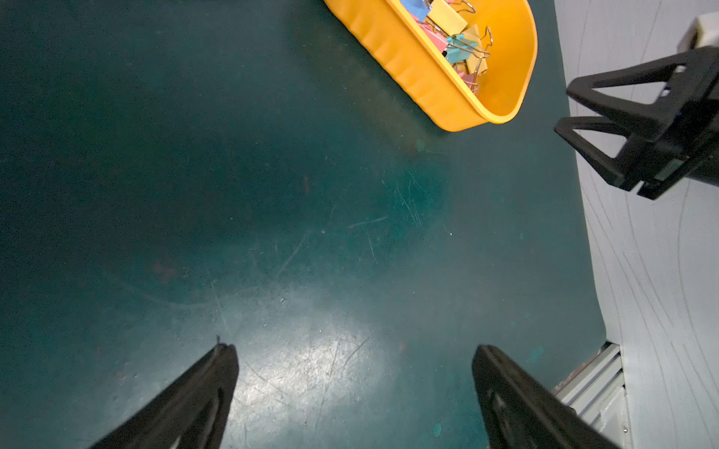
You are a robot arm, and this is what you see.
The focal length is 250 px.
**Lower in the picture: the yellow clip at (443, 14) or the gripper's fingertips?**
the gripper's fingertips

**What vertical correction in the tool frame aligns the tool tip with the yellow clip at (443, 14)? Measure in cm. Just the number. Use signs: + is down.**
-15.1

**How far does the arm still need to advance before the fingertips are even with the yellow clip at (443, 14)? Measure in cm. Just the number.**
28.1

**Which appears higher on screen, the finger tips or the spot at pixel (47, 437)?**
the finger tips

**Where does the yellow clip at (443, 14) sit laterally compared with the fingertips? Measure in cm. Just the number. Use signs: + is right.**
9.6

